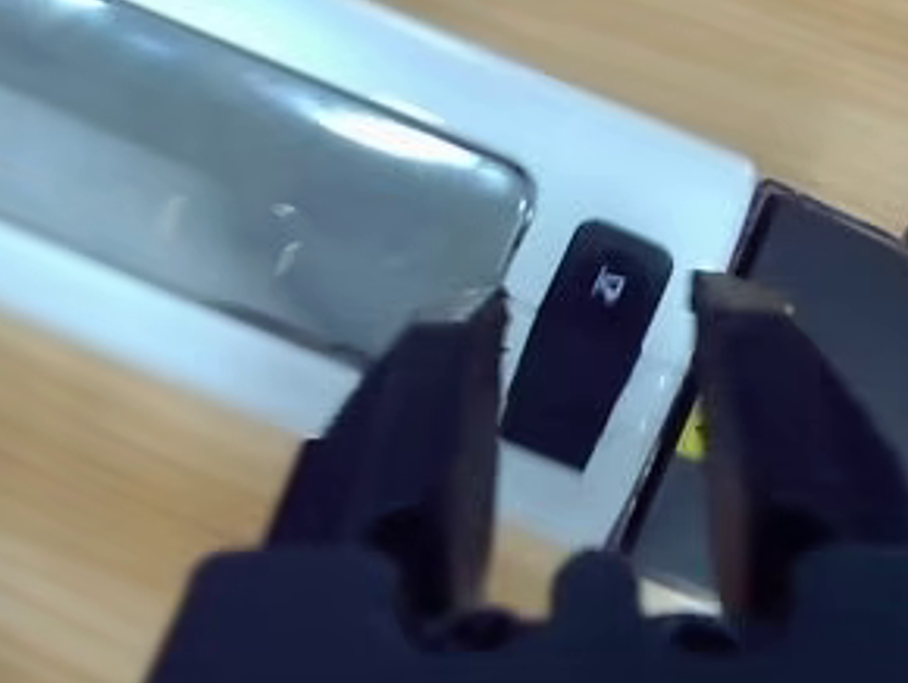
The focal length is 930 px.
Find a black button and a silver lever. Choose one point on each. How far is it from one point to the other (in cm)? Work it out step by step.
Black button: at (593, 343), depth: about 17.9 cm
Silver lever: at (104, 148), depth: about 18.1 cm
Difference in the image plane: about 10.2 cm
Depth difference = 18.1 - 17.9 = 0.2 cm
Total distance = sqrt(difference in the image plane^2 + depth difference^2) = sqrt(10.2^2 + 0.2^2) = 10.2 cm
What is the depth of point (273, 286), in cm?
18.2
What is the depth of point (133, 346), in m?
0.20
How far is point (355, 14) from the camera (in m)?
0.20
